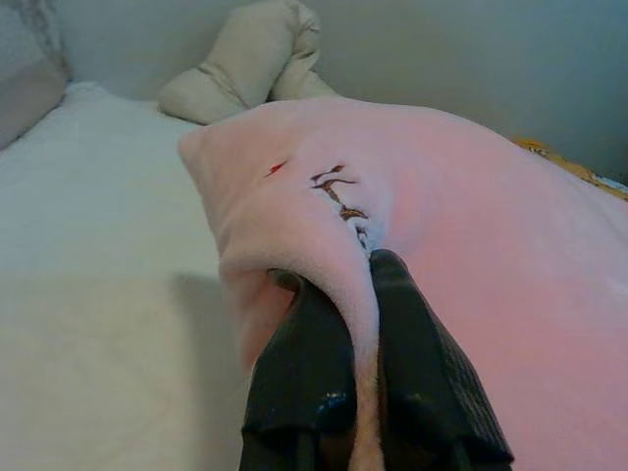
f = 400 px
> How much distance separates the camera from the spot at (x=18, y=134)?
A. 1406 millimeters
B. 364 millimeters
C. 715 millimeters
C
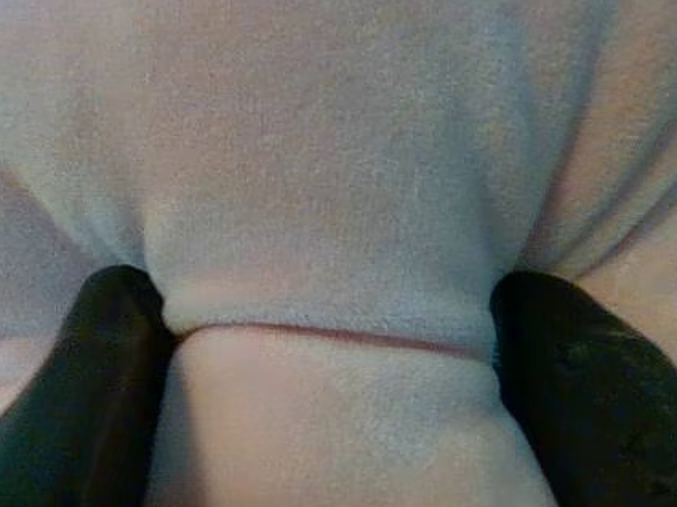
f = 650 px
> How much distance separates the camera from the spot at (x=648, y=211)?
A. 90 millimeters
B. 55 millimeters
A
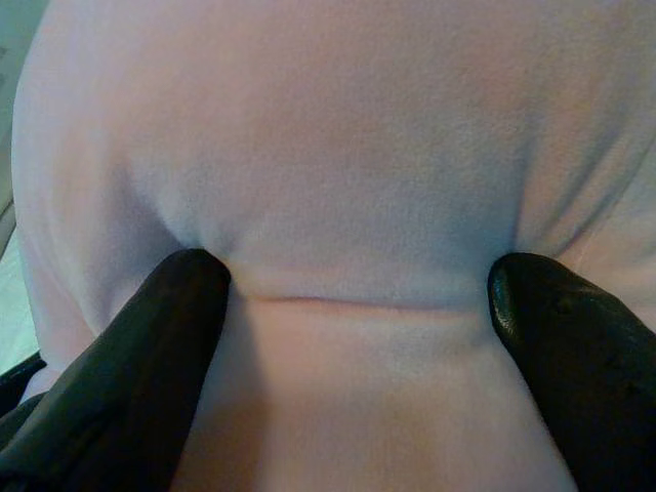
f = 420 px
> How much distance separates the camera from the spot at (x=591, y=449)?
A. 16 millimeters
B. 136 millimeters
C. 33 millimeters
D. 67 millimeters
D
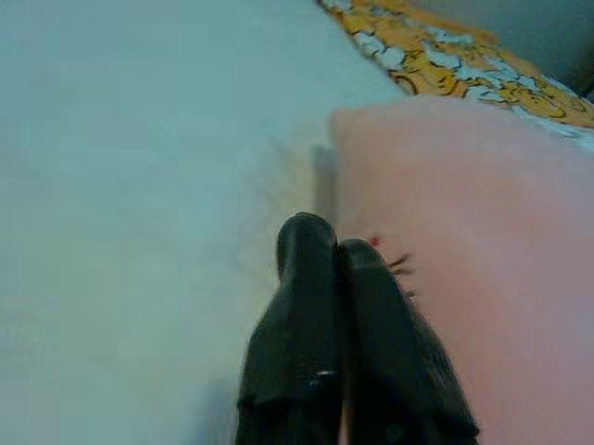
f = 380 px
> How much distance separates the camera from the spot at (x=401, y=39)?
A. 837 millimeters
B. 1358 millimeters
A
